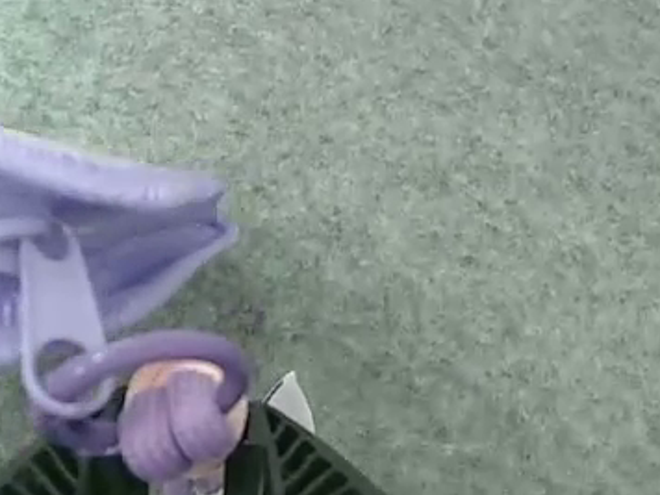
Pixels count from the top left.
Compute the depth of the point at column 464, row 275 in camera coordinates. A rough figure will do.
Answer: Around 0.30 metres.
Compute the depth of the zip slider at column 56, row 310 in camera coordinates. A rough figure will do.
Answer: Around 0.10 metres.
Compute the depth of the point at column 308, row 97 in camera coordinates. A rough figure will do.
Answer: Around 0.33 metres.
